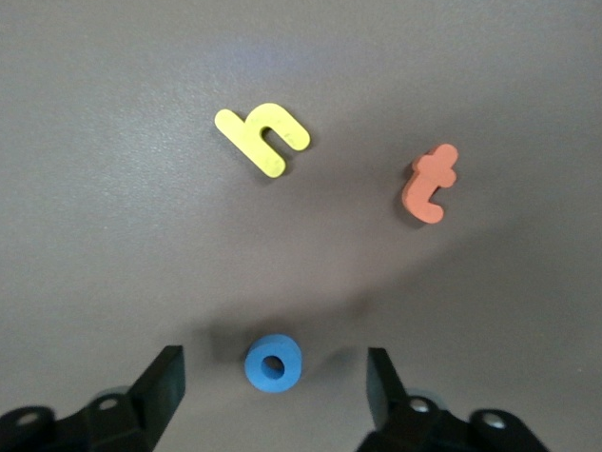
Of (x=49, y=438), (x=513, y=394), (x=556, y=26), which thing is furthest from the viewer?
(x=513, y=394)

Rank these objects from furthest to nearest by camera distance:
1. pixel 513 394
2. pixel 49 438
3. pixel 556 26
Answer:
1. pixel 513 394
2. pixel 556 26
3. pixel 49 438

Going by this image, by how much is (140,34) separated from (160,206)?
0.225 ft

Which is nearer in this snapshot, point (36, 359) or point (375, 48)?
point (375, 48)

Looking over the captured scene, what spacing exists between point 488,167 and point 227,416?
0.531 feet

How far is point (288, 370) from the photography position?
158 millimetres

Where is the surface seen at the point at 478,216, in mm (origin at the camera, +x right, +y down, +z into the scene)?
(75, -4, 153)

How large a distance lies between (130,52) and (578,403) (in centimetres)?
24.8

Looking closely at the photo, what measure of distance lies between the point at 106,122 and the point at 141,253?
5.7 centimetres

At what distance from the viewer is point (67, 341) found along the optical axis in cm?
17.0

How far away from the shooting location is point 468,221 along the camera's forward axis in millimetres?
154

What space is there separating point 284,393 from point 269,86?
136mm

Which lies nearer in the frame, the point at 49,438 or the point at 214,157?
the point at 49,438

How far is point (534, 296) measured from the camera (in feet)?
0.519

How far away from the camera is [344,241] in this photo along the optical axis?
6.19 inches

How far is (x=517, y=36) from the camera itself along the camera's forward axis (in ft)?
0.460

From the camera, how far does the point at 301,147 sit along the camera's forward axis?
14.4 centimetres

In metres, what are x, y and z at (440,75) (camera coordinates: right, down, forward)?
(0.055, -0.059, 0.144)

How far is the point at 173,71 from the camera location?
0.484 ft

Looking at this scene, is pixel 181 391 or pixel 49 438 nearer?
pixel 49 438

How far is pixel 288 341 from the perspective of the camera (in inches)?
6.35

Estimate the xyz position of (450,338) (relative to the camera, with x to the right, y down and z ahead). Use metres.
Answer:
(0.067, 0.050, 0.163)

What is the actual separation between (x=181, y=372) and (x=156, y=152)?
0.091 meters
